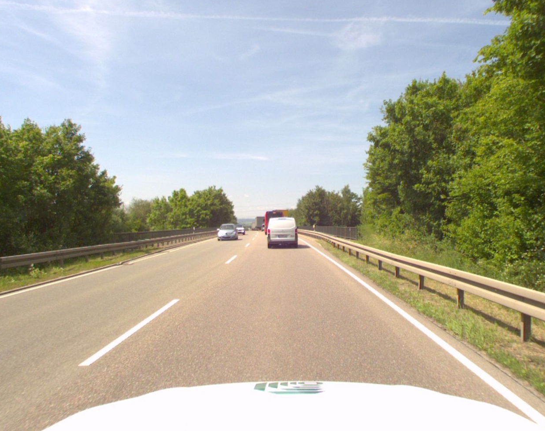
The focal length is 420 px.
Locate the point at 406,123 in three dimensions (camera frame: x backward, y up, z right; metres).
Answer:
(-15.53, 3.33, 4.93)

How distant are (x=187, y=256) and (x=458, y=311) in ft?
54.6

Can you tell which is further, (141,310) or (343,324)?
(141,310)

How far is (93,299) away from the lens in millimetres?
8997

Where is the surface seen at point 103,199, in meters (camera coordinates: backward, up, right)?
(-26.16, 0.95, -10.29)

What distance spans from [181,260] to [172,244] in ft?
47.0

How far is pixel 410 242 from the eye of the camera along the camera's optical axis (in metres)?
19.0

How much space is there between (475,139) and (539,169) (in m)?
7.53

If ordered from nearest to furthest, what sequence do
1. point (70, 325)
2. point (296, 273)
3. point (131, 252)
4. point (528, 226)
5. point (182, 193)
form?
point (70, 325), point (528, 226), point (296, 273), point (131, 252), point (182, 193)

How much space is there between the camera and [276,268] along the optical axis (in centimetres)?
1451

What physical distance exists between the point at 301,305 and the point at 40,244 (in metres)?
17.2

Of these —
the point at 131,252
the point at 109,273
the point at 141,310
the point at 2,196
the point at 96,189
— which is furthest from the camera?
the point at 96,189

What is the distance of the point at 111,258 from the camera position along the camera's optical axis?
64.3ft

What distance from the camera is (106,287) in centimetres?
1092

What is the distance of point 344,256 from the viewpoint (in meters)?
18.1

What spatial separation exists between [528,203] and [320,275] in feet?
20.2

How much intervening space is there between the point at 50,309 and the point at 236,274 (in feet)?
18.1

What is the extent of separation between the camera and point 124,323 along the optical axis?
6.62m

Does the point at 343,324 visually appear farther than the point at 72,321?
No

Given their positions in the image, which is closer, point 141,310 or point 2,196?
point 141,310

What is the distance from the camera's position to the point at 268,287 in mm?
9913

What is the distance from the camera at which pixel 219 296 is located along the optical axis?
8.91 meters

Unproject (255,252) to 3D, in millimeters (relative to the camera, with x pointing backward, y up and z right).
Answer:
(-22217, -1947, -852)
